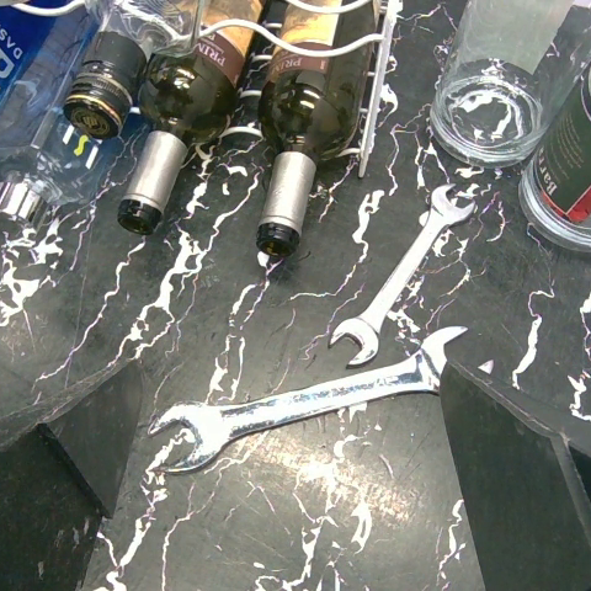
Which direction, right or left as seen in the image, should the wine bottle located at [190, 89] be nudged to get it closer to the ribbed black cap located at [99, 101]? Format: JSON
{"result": "left"}
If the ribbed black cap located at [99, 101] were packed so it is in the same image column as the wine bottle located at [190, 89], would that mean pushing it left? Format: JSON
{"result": "no"}
